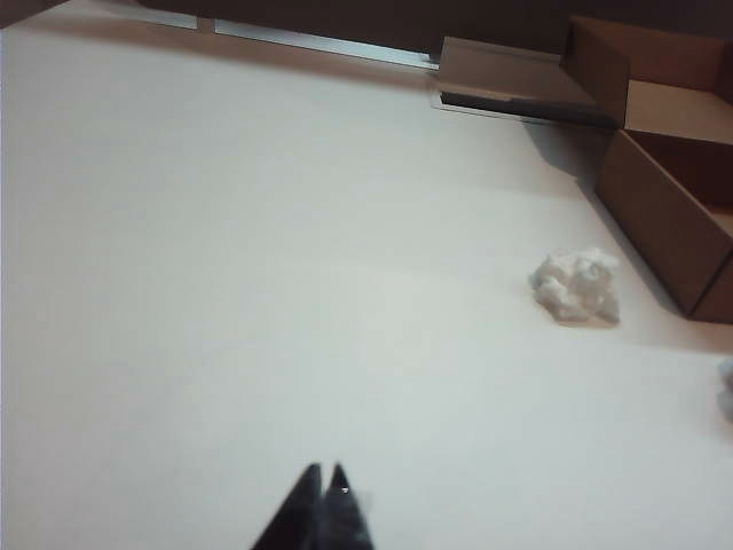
Guess how far the point at (89, 133) is from the lens.
Options: 5.3 inches | 11.6 inches | 7.8 inches | 17.1 inches
-> 17.1 inches
Guess how far the point at (30, 531) is from the lens.
Options: 1.8 inches | 7.4 inches | 0.9 inches | 3.6 inches
-> 7.4 inches
Guess how far the point at (275, 196) is from the lens.
Options: 33.2 inches | 15.7 inches
-> 15.7 inches
Guess how far the point at (495, 408) is from the lens.
Options: 10.6 inches | 5.4 inches | 7.6 inches
-> 10.6 inches
Guess how far the point at (493, 364) is from the lens.
Options: 36.4 inches | 11.6 inches | 20.5 inches | 64.7 inches
-> 11.6 inches
Guess how far the point at (249, 273) is from the lens.
Options: 25.2 inches | 12.7 inches | 3.3 inches | 6.4 inches
-> 12.7 inches
Q: distance between the point at (493, 364) and the point at (275, 196)?
Options: 2.0 inches | 17.0 inches | 4.0 inches | 8.3 inches
-> 8.3 inches
